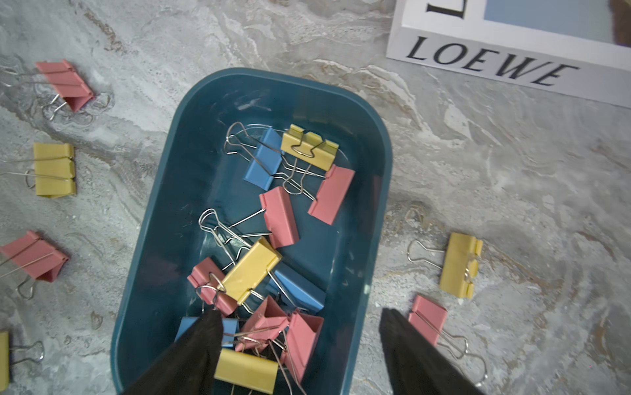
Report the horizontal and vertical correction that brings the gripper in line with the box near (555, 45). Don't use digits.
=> right: two hundred eight millimetres, up: one hundred nine millimetres
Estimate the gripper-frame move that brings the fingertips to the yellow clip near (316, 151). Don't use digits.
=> right: eleven millimetres, up: thirty-one millimetres, forward: one hundred thirty-three millimetres
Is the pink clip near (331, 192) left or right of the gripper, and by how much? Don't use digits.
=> right: twenty-five millimetres
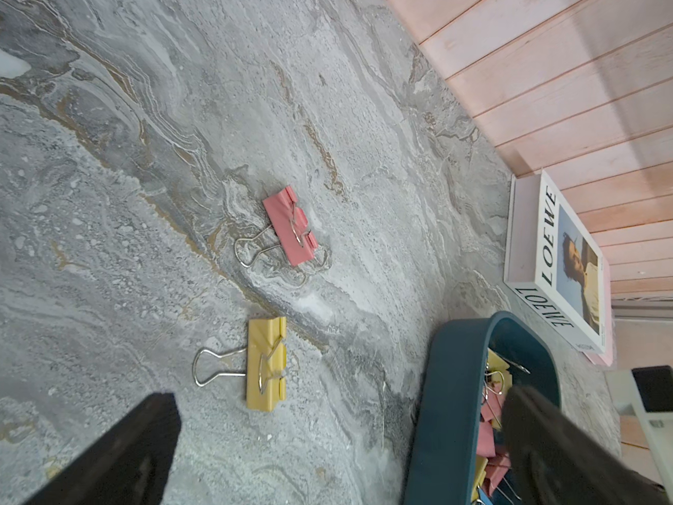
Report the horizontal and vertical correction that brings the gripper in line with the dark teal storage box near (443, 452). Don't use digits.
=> right: eighty-one millimetres, down: one hundred ninety-four millimetres
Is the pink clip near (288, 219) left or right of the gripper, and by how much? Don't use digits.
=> left: thirty-six millimetres
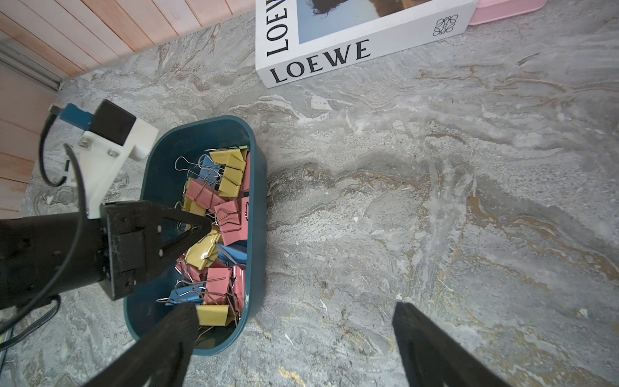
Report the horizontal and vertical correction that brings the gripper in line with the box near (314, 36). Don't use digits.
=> right: twenty-one millimetres, up: one hundred thirty-one millimetres
